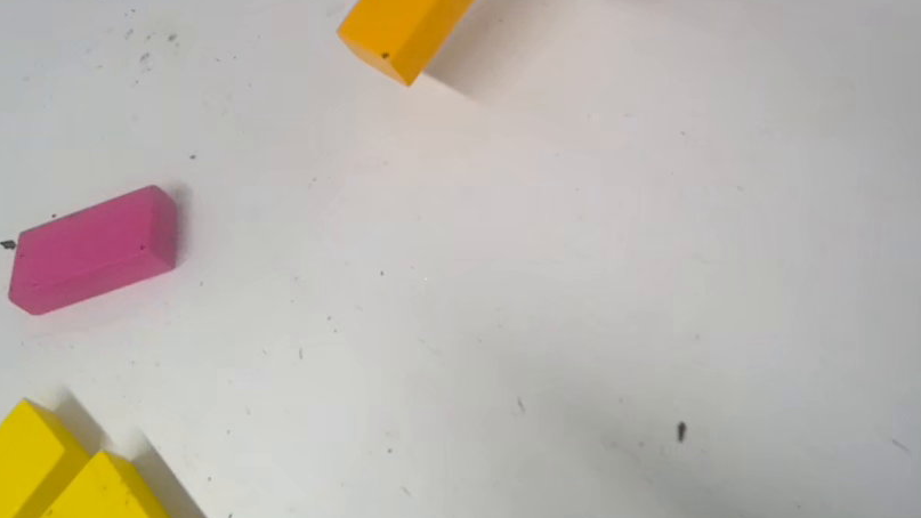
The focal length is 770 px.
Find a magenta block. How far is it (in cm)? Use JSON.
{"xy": [103, 249], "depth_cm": 27.6}
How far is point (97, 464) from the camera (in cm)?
23.0
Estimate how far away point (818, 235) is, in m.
0.21
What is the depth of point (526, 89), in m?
0.26
